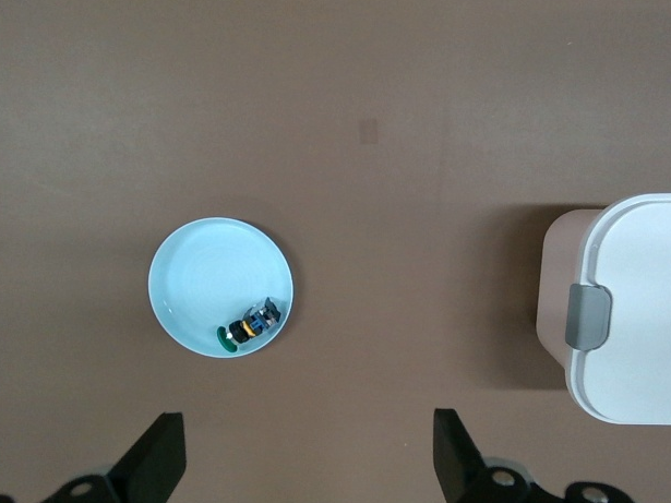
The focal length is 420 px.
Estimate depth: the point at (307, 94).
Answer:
I'd say 52.2 centimetres.
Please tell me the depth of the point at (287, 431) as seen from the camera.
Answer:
59.1 centimetres or so.
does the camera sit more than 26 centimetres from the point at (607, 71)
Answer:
Yep.
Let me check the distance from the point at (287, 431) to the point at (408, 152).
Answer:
Somewhere around 41.5 centimetres.
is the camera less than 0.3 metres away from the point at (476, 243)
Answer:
Nope.
